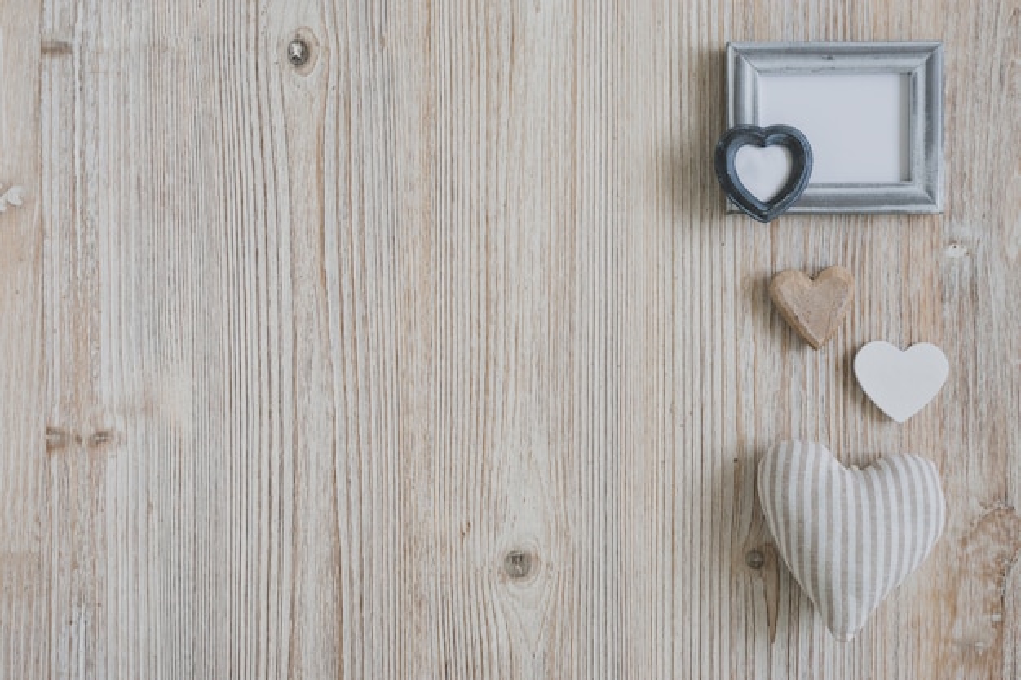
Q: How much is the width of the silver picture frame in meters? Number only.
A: 0.102
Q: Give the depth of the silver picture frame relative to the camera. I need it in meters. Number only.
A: 0.705
